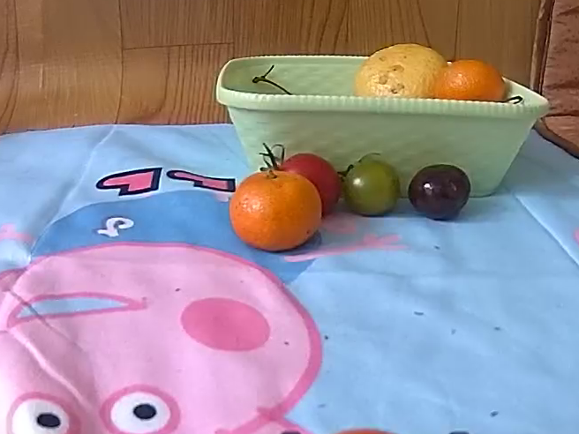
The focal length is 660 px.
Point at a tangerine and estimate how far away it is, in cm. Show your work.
Position in the image: (274, 210)
Edge pixels: (229, 210), (321, 210)
Span in pixels = 321 - 229 = 92 px
True span ~ 3.8 cm
Depth = focal length * true span / span in pixels = 660 * 3.8 / 92 = 27.3 cm
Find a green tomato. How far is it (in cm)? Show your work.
Position in the image: (372, 185)
Edge pixels: (371, 156), (371, 215)
Span in pixels = 215 - 156 = 59 px
True span ~ 2.8 cm
Depth = focal length * true span / span in pixels = 660 * 2.8 / 59 = 31.3 cm
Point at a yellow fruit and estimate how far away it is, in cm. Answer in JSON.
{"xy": [402, 71], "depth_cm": 39.7}
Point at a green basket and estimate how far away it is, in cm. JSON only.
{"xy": [318, 114], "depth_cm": 29.4}
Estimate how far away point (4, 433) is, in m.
0.161
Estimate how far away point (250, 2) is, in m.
0.457
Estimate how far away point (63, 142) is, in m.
0.391
